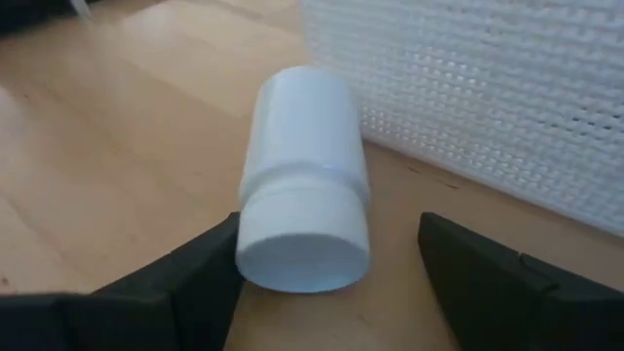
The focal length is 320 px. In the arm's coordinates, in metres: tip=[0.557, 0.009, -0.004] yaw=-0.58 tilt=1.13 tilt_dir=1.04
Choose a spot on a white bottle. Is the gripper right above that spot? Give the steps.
White bottle: at (302, 250)
Going straight down, the gripper lands at: (343, 229)
Error right in the picture ~ -0.010 m
Error up in the picture ~ -0.021 m
Picture right, in the arm's axes = (cos(yaw), sin(yaw)) = (cos(-0.58), sin(-0.58)) = (0.836, -0.548)
Picture up, in the arm's axes = (-sin(yaw), cos(yaw)) = (0.548, 0.836)
Move = error right * picture right + error up * picture up = -0.010 * (0.836, -0.548) + (-0.021) * (0.548, 0.836) = (-0.020, -0.012) m
Goal = tip + move = (0.557, 0.009) + (-0.020, -0.012) = (0.537, -0.003) m
Distance to move = sqrt((-0.020)**2 + (-0.012)**2) = 0.023 m
Lined up (within 0.02 m)? 0.023 >= 0.02, so no
